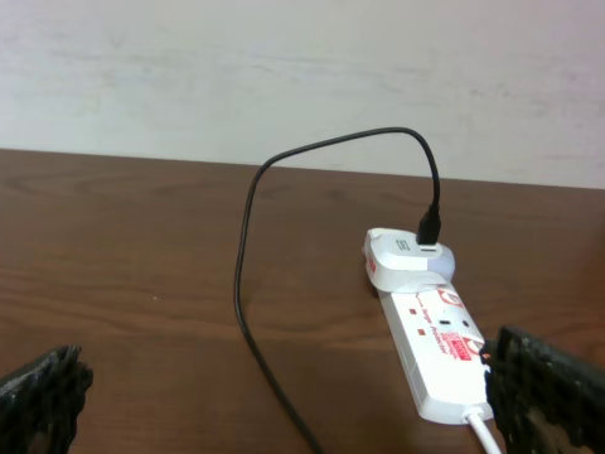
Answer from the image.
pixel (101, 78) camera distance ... 0.530 meters
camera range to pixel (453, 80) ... 0.569 meters
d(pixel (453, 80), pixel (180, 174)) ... 0.394 meters
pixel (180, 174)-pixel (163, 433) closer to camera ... pixel (163, 433)
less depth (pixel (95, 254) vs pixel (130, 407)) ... pixel (130, 407)
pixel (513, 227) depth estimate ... 0.515 meters
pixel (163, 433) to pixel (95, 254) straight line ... 0.211 meters
